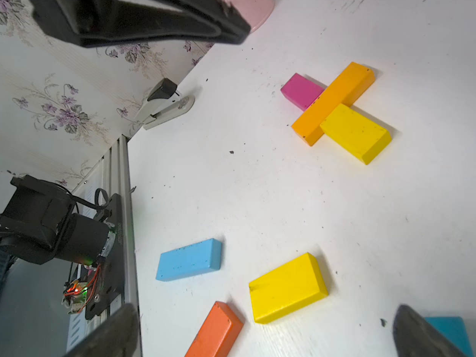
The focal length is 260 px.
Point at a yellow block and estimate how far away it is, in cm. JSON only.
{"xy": [291, 287], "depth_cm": 19.6}
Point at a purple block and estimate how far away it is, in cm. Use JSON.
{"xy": [301, 91], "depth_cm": 29.4}
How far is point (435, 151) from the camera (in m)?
0.19
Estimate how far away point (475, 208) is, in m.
0.16
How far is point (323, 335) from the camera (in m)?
0.18
